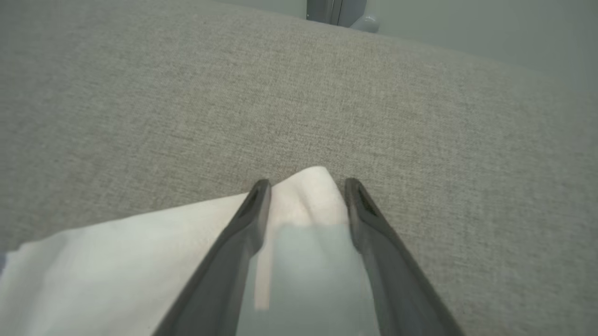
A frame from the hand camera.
**Which one is more distant from the lens: pixel 70,45 or pixel 484,242?
Options: pixel 70,45 | pixel 484,242**
pixel 70,45

**Pixel 427,130 or pixel 374,59: which one is farther away from the camera?
Options: pixel 427,130 | pixel 374,59**
pixel 374,59

**Checking: how far is pixel 204,58 from my camera right now?
Options: 3.3 inches | 8.3 inches | 5.2 inches**
5.2 inches

**how far is it pixel 427,130 to pixel 374,59
Options: 4.0 inches | 2.2 inches**
2.2 inches

